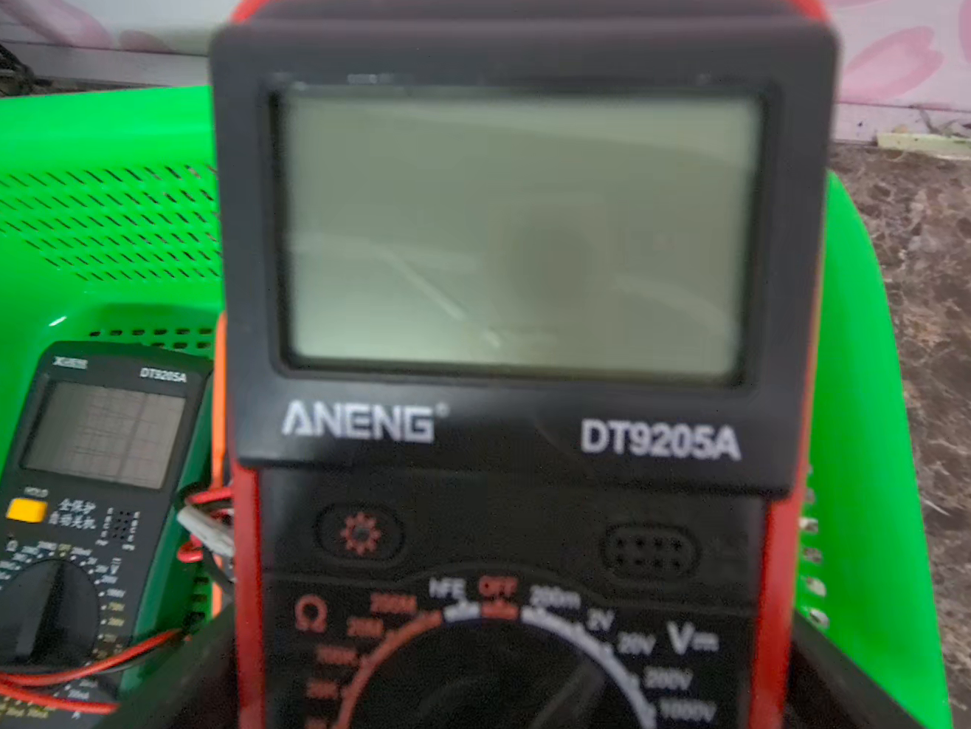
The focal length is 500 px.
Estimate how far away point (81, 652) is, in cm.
18.3
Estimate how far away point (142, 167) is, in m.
0.167
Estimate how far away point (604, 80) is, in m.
0.054
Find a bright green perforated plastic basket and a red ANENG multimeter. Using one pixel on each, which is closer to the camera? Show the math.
Bright green perforated plastic basket: pixel (7, 227), depth ≈ 19.7 cm
Red ANENG multimeter: pixel (523, 144), depth ≈ 5.6 cm
Depths: 5.6 < 19.7
Closer to the camera: red ANENG multimeter
